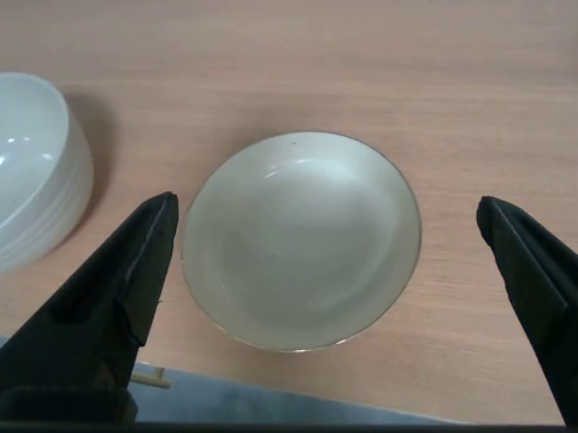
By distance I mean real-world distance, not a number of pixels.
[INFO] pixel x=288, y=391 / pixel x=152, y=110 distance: 24.8 centimeters
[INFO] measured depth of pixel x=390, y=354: 19.9 centimeters
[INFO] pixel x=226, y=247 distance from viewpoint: 24.8 centimeters
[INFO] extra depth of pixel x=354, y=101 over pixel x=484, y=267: 8.4 centimeters
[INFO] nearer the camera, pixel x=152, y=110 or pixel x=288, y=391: Pixel x=288, y=391
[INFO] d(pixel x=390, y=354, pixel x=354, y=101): 18.5 centimeters
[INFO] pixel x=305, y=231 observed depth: 24.4 centimeters
